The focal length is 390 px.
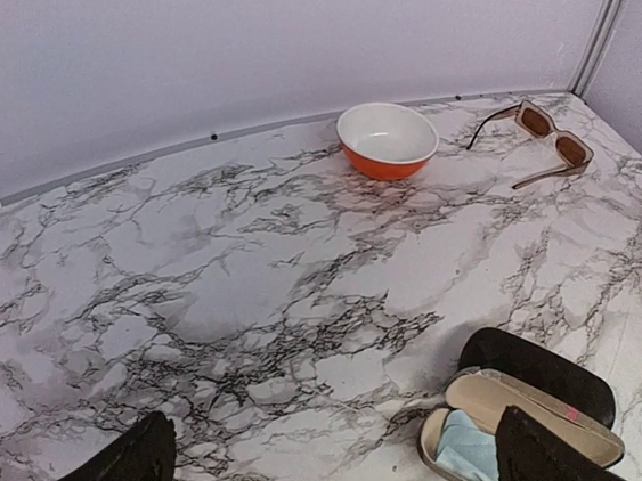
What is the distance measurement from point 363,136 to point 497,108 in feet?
0.936

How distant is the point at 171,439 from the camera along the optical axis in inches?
3.71

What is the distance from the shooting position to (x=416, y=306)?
347 mm

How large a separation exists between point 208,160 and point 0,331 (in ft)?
1.058

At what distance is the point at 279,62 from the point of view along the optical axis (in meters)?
0.471

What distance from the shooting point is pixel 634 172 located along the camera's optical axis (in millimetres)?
496

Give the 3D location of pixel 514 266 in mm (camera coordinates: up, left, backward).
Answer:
(-28, -207, -376)

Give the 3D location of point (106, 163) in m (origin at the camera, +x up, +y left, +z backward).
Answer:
(0.108, 0.305, -0.483)

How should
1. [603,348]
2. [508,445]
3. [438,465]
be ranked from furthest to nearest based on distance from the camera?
[603,348] > [438,465] > [508,445]

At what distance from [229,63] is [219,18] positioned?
0.209 feet

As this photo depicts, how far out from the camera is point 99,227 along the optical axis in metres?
0.394

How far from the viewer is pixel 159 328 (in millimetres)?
324

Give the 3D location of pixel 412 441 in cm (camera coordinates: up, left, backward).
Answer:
(-15.9, -7.1, -27.0)

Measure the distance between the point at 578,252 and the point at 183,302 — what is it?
0.440m

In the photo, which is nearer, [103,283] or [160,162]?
[103,283]

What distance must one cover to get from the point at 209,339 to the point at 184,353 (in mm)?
26

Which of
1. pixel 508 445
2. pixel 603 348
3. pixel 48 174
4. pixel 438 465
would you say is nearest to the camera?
pixel 508 445

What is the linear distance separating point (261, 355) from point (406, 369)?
0.123 meters

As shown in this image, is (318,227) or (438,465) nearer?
(438,465)

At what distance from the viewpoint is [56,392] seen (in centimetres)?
27.6

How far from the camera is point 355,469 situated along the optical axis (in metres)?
0.257

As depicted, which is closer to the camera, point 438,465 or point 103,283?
point 438,465

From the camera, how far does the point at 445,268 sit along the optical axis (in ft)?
1.223
